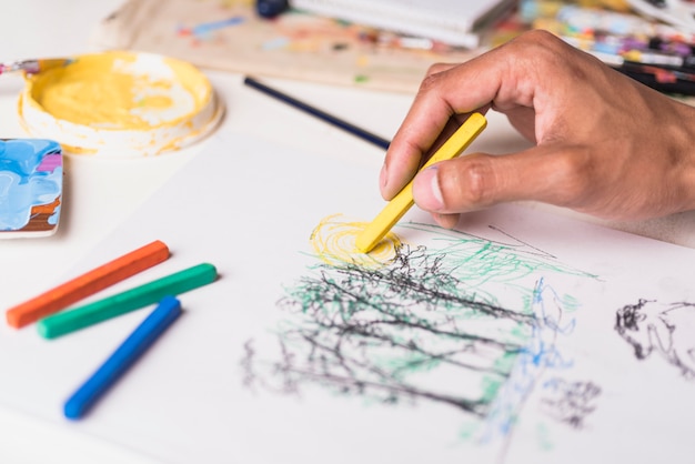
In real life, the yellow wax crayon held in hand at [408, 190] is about 7.4cm long.
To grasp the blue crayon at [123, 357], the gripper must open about 0.7cm.
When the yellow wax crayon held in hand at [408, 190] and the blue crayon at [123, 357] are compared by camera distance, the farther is the yellow wax crayon held in hand.
